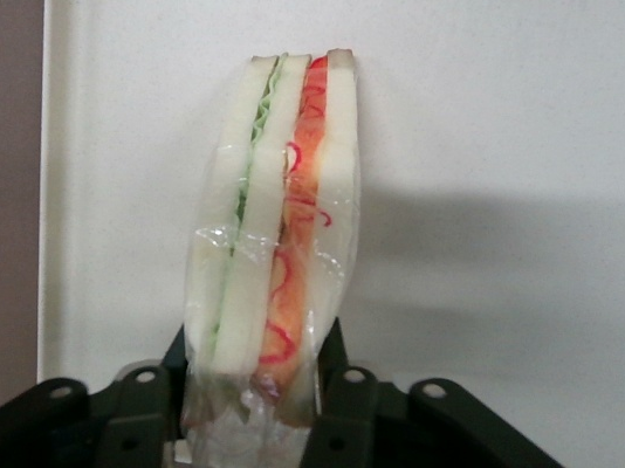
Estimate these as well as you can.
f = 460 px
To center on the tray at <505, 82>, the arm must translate right.
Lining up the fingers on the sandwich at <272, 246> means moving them 0.2 inches to the right and 1.6 inches up.
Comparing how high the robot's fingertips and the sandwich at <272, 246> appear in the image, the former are lower.
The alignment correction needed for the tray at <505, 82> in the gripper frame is 4.1 inches to the right and 3.7 inches up.
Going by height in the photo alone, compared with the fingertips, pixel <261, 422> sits lower.
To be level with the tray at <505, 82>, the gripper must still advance 2.0 inches.
